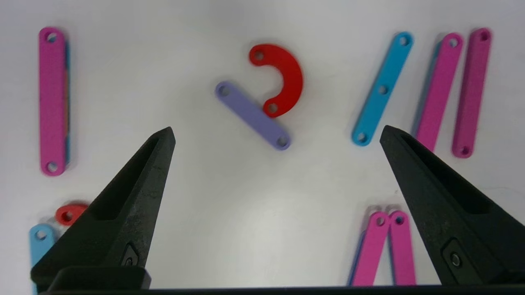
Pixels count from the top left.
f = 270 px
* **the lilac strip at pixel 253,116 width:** 2 cm
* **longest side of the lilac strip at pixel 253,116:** 9 cm
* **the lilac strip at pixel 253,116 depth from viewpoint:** 25 cm
